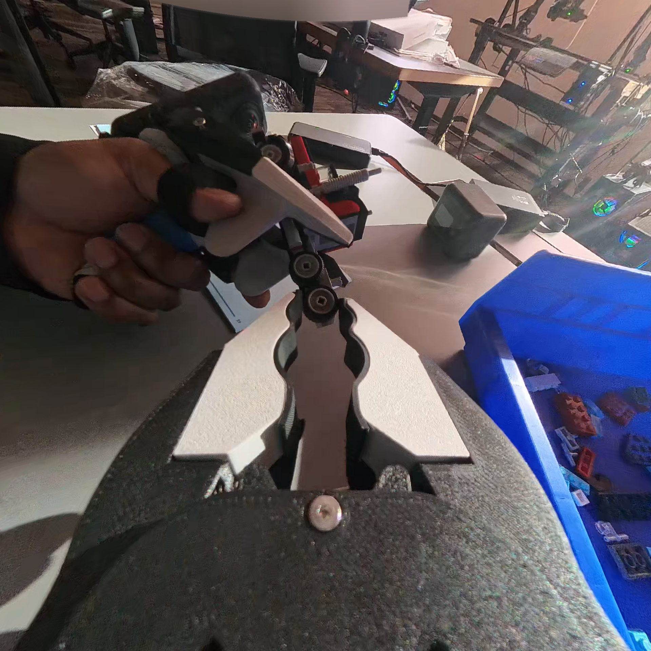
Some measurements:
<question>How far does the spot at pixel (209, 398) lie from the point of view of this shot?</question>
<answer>7.7 centimetres</answer>
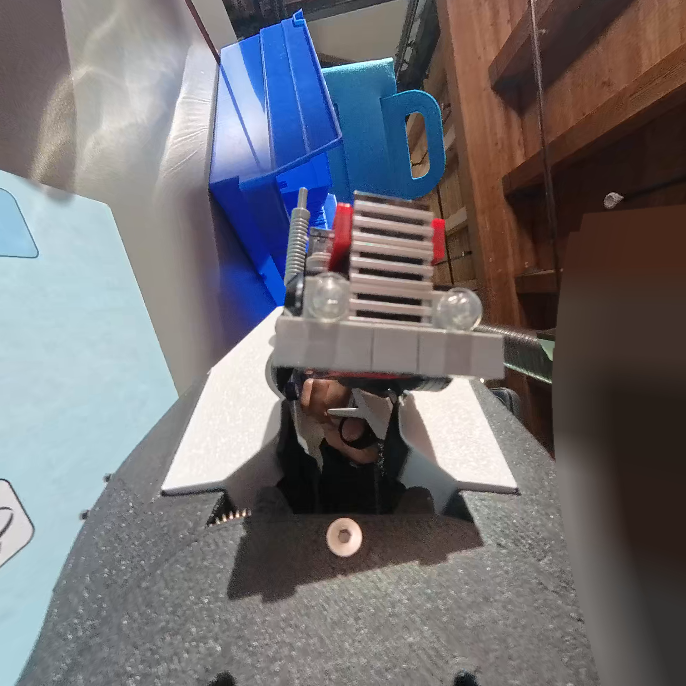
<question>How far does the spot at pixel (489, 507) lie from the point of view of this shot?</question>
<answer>5.8 centimetres</answer>
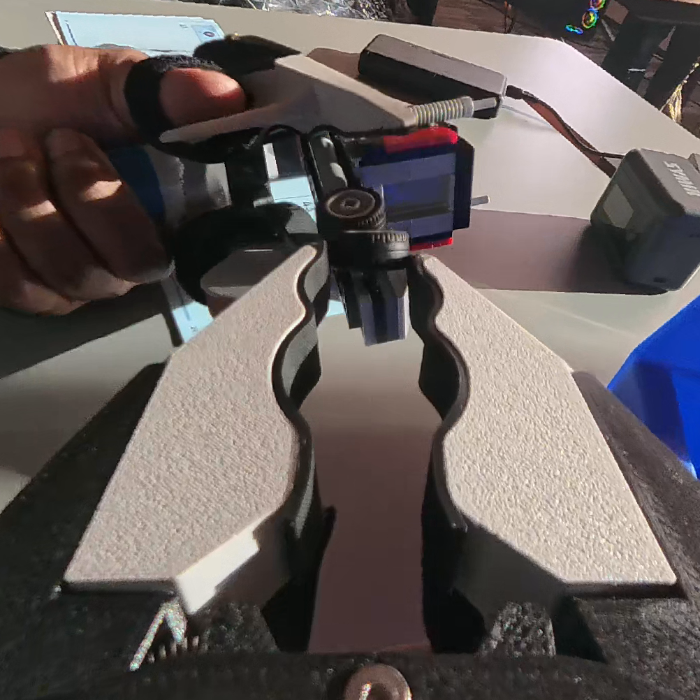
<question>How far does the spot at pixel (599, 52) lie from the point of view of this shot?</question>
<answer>370.4 centimetres</answer>
